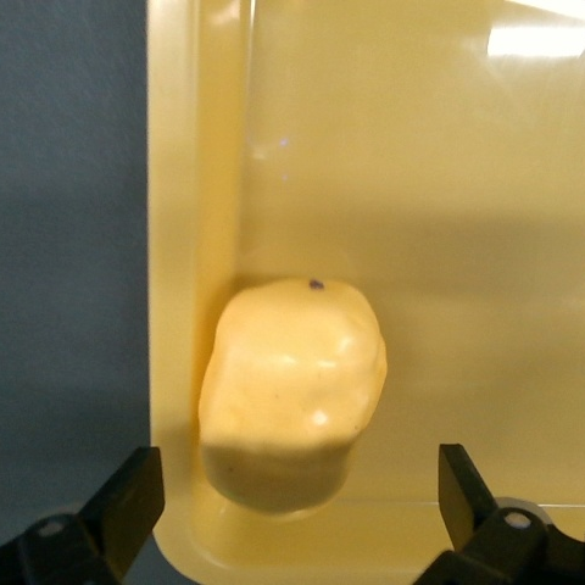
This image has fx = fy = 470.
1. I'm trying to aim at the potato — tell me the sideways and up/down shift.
You point straight at the potato after moving 1 mm left and 35 mm up.
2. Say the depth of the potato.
The potato sits 140 mm from the camera.
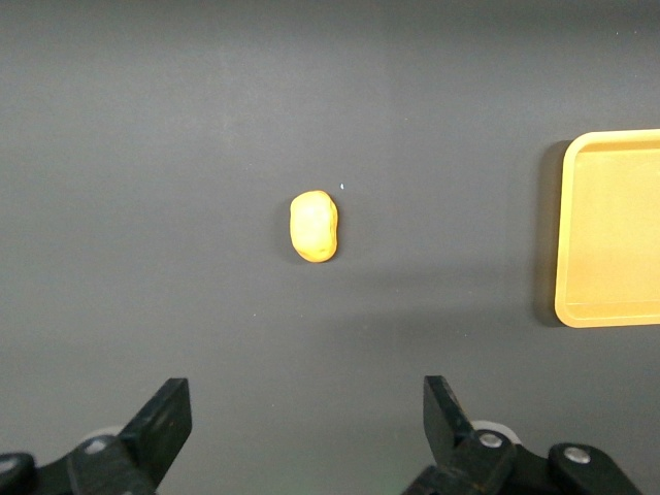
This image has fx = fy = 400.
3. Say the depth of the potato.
The potato sits 500 mm from the camera.
